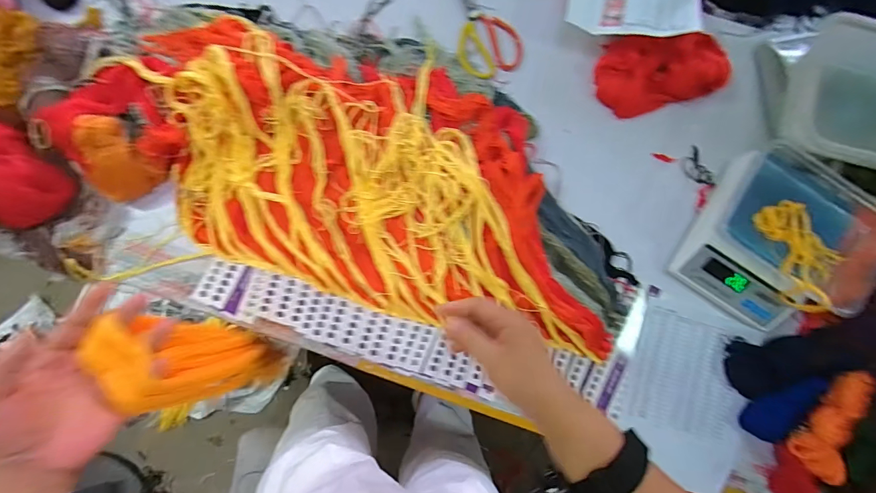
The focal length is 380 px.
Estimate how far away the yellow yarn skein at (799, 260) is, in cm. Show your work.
Opposite edges: (783, 199), (826, 312)
True size ≈ 18.6 cm
Size in pixels = √((826 − 783)² + (312 − 199)²) = 121 px
Distance = focal length × true size / size in pixels = 380 × 18.6 / 121 = 58.4 cm
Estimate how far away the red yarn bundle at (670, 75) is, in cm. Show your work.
Opposite edges: (595, 93), (726, 52)
True size ≈ 24.0 cm
Size in pixels = √((726 − 595)² + (93 − 52)²) = 137 px
Distance = focal length × true size / size in pixels = 380 × 24.0 / 137 = 66.6 cm
